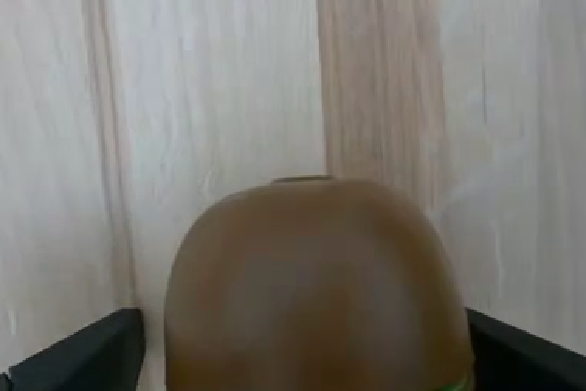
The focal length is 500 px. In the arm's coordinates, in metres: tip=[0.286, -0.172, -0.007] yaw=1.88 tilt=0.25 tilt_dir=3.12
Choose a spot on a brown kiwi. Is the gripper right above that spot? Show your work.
Brown kiwi: pixel (317, 349)
Spot straight below the gripper: (297, 335)
Error right in the image ≈ -0.003 m
Error up in the image ≈ 0.008 m (measured in the arm's xy plane; from this camera angle, the point appears below the landing spot)
Image right, in the arm's axes = (cos(yaw), sin(yaw)) = (cos(1.88), sin(1.88)) = (-0.304, 0.953)
Image up, in the arm's axes = (-sin(yaw), cos(yaw)) = (-0.953, -0.304)
Move = error right · image right + error up · image up = -0.003 · (-0.304, 0.953) + 0.008 · (-0.953, -0.304) = (-0.007, -0.005) m
Target = tip + move = (0.286, -0.172) + (-0.007, -0.005) = (0.279, -0.177) m
Length of the move = √((-0.007)² + (-0.005)²) = 0.009 m
Lined up (within 0.02 m)? 0.009 < 0.02, so yes
